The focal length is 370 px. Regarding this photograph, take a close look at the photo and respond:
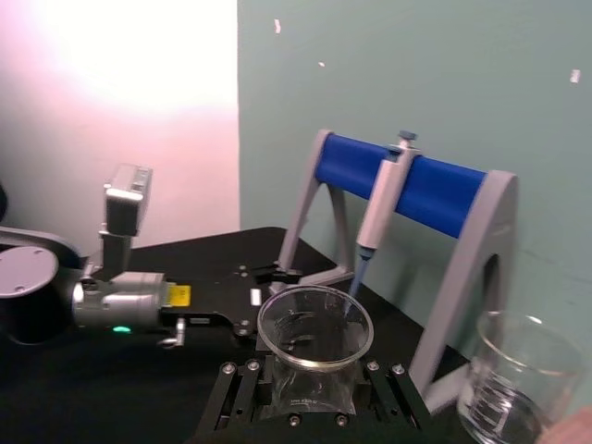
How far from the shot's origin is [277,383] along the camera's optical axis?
149mm

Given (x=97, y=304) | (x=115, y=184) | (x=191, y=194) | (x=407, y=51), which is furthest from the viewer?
(x=191, y=194)

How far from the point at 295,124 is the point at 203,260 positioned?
13.72 inches

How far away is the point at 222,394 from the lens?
0.451ft

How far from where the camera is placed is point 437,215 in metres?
0.380

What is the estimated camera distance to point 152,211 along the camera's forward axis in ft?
3.353

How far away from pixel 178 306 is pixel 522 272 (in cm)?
38.1

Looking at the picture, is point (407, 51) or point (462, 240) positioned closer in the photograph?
point (462, 240)

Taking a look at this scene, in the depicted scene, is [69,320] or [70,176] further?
[70,176]

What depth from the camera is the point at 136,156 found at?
0.949 metres

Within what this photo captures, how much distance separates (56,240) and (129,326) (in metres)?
0.115

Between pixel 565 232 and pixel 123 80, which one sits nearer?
pixel 565 232

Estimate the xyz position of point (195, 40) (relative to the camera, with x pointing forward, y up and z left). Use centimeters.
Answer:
(91.8, 46.2, 24.9)

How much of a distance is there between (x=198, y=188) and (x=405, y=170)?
777 millimetres

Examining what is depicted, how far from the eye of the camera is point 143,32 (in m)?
0.855

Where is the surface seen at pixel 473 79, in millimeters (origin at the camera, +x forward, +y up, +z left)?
(431, 171, -214)

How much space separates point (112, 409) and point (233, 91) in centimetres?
84.2

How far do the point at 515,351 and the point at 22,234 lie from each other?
519mm

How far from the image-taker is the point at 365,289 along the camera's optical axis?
646mm

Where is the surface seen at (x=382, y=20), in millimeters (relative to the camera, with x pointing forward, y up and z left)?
(538, 300, -132)

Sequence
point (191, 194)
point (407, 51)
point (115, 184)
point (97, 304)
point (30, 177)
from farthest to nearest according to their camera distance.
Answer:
point (191, 194) → point (30, 177) → point (407, 51) → point (97, 304) → point (115, 184)

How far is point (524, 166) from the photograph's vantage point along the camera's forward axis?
15.61 inches

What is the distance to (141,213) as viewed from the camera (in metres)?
0.269
